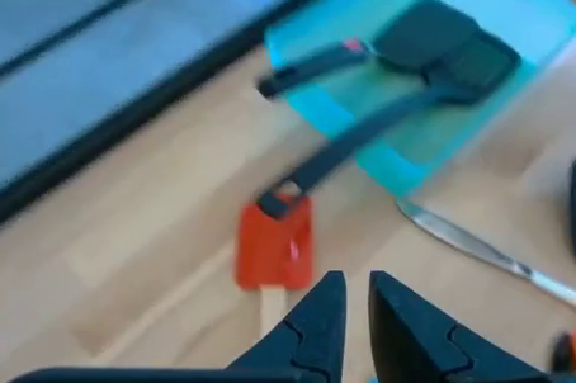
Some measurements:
**Question:** Toward which side of the picture must the red spatula @ x=274, y=245 be pushed to come into line with the gripper?
Options: right | left
**Answer:** right

**Question:** moving the gripper 0.5 meters forward: do the fingertips end up short of the red spatula @ x=274, y=245?
Options: No | Yes
**Answer:** No

